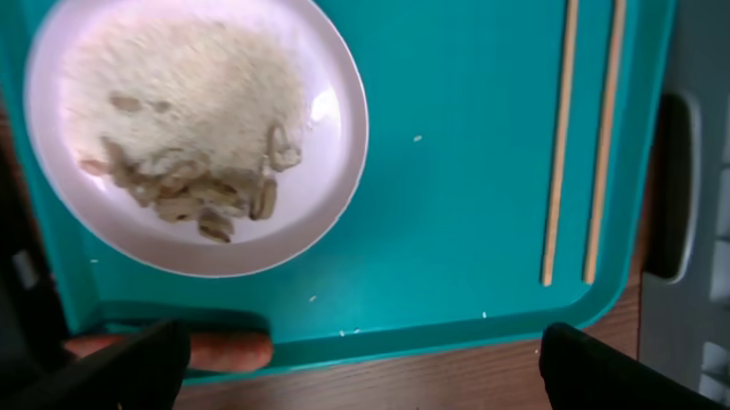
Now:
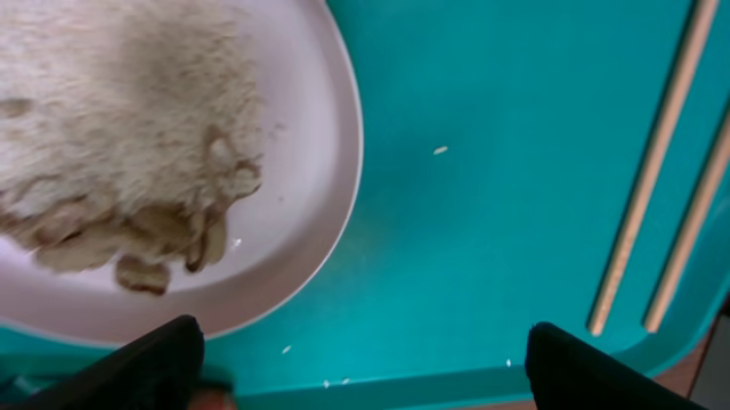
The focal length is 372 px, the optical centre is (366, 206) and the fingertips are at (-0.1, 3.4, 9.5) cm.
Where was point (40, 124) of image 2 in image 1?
[173, 117]
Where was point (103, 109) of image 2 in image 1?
[209, 108]
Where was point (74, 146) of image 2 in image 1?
[190, 131]
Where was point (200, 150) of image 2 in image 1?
[265, 136]
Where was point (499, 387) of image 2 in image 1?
[478, 334]
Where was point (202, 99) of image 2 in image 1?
[270, 102]
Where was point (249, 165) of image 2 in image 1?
[294, 148]
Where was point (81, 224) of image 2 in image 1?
[187, 182]
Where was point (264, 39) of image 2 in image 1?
[309, 68]
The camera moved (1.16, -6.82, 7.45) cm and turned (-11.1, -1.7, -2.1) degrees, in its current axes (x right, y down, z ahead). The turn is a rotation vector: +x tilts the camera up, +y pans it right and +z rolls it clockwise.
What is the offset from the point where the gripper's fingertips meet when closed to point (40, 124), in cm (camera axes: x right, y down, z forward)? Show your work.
Match in image 1: (173, 117)
Lens distortion: small
Without the rotation = (173, 117) rotated by (11.1, 1.7, 2.1) degrees = (179, 31)
Shift in x = 179 − 40 = 139 px
Pixels from centre = 179 − 366 = -187 px
Depth = (focal length × move right − pixels from centre × move ahead) ÷ shift = (372 × 1.16 − (-187) × 7.45) ÷ 139 = (431.52 − (-1393.15)) ÷ 139 = 1824.67 ÷ 139 = 13.1 cm
Right of the camera ≈ -11.7 cm
Down from the camera ≈ -2.9 cm
From the fingertips = (right, down, depth) − fingertips = (-11.7, -2.9, 13.1) − (-0.1, 3.4, 9.5) = (-11.6, -6.3, 3.6) cm
Would closing now pinch that exact spot? no
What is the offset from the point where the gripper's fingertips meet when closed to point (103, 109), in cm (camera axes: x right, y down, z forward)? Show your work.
Match in image 1: (209, 108)
Lens distortion: small
Without the rotation = (209, 108) rotated by (11.1, 1.7, 2.1) degrees = (216, 21)
Shift in x = 216 − 103 = 113 px
Pixels from centre = 216 − 366 = -150 px
Depth = (focal length × move right − pixels from centre × move ahead) ÷ shift = (372 × 1.16 − (-150) × 7.45) ÷ 113 = (431.52 − (-1117.5)) ÷ 113 = 1549.02 ÷ 113 = 13.7 cm
Right of the camera = (x − centre x) × depth ÷ focal length = (103 − 366) × 13.7 ÷ 372 = -9.7 cm
Down from the camera = (y − centre y) × depth ÷ focal length = (109 − 206) × 13.7 ÷ 372 = -3.6 cm
From the fingertips = (right, down, depth) − fingertips = (-9.7, -3.6, 13.7) − (-0.1, 3.4, 9.5) = (-9.6, -7.0, 4.2) cm
Would closing now pinch that exact spot? no
